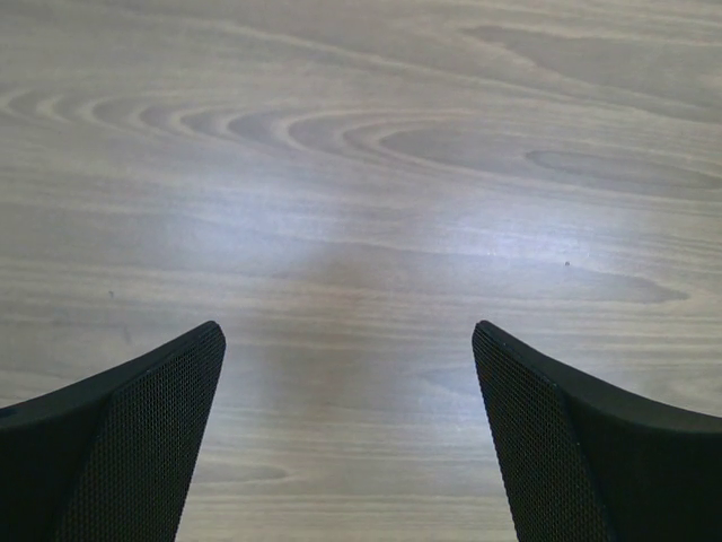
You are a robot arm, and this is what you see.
The depth at the surface at x=333, y=209 is 10.8 inches.
The estimated depth of the surface at x=700, y=112 from the camera is 11.9 inches.
In this image, the depth of the surface at x=412, y=264 is roughly 11.1 inches.
The range from the camera to the surface at x=307, y=322 is 10.8 inches.
In camera coordinates, the surface at x=701, y=320 has a depth of 12.1 inches.
The surface at x=333, y=209 and the surface at x=310, y=34 sit about 4.2 inches from each other.
The distance from the camera to the surface at x=304, y=386 is 10.9 inches.
